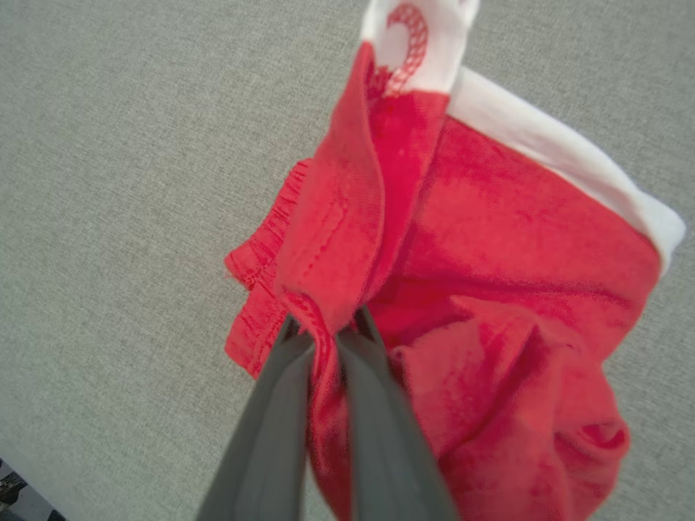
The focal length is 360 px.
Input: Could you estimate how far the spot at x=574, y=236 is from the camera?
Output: 0.153 meters
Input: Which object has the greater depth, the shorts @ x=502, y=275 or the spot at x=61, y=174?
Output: the spot at x=61, y=174
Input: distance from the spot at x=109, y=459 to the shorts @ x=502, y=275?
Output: 0.207 meters
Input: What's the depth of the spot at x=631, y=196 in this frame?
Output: 0.157 meters
